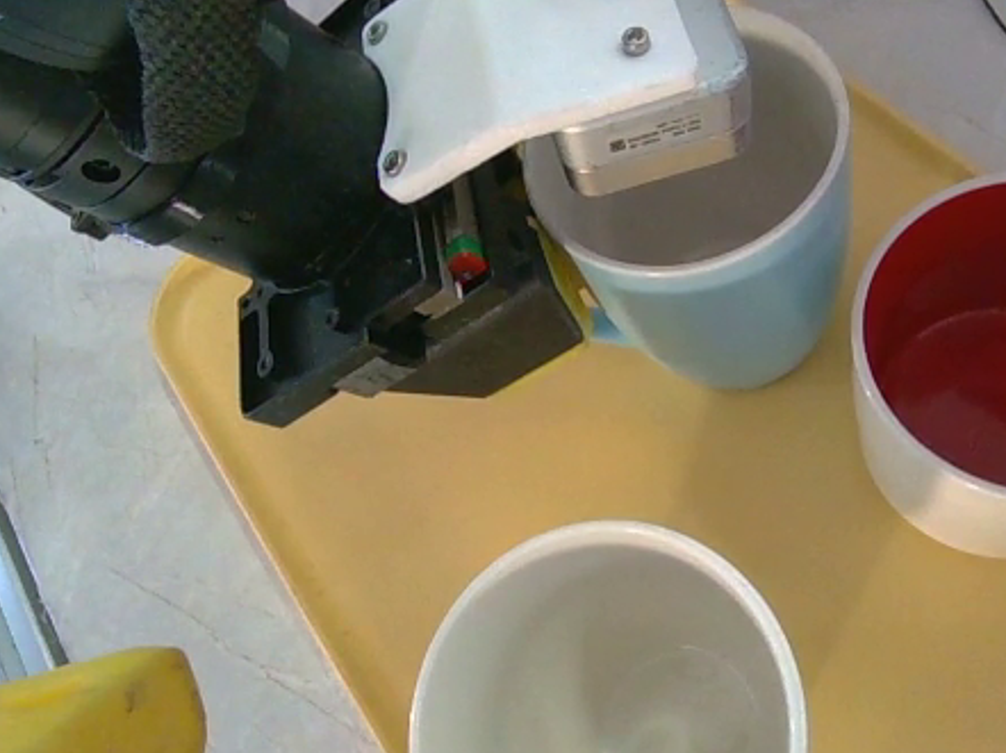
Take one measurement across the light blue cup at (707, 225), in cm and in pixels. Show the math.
True size ≈ 6.9 cm
Opposite edges: (598, 298), (849, 132)
Size in pixels = √((849 - 598)² + (298 - 132)²) = 301 px
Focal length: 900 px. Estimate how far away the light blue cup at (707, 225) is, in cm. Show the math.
Depth = focal length · true size / size in pixels = 900 · 6.9 / 301 = 20.6 cm
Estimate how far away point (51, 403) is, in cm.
37.8
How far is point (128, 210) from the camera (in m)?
0.168
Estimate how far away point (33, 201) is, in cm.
42.9
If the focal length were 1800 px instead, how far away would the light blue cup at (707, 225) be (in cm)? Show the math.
Depth = focal length · true size / size in pixels = 1800 · 6.9 / 301 = 41.3 cm
